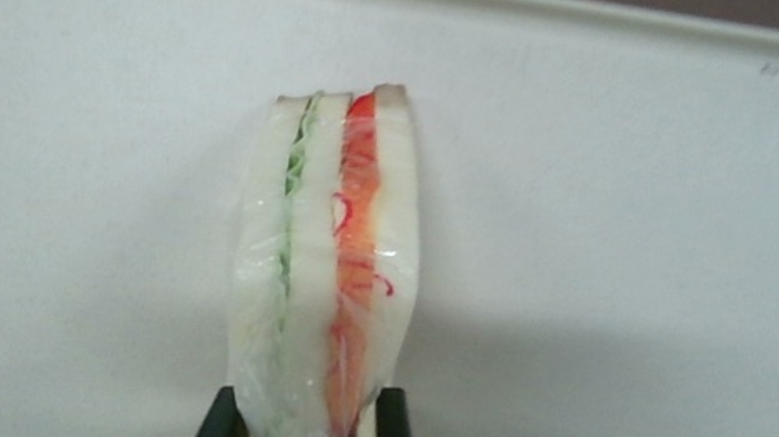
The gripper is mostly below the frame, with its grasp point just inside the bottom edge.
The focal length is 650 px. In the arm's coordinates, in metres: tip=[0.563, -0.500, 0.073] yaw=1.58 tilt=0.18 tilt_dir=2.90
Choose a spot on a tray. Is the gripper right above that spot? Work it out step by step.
Tray: pixel (654, 312)
Going straight down, the gripper lands at: (314, 420)
Gap right in the image ≈ 0.121 m
Gap up in the image ≈ 0.016 m
Image right, in the arm's axes = (cos(yaw), sin(yaw)) = (cos(1.58), sin(1.58)) = (-0.009, 1.000)
Image up, in the arm's axes = (-sin(yaw), cos(yaw)) = (-1.000, -0.009)
Move = gap right · image right + gap up · image up = 0.121 · (-0.009, 1.000) + 0.016 · (-1.000, -0.009) = (-0.017, 0.121) m
Goal = tip + move = (0.563, -0.500) + (-0.017, 0.121) = (0.546, -0.379) m
Distance to move = √((-0.017)² + 0.121²) = 0.122 m
Lined up (within 0.02 m)? 0.122 ≥ 0.02, so no
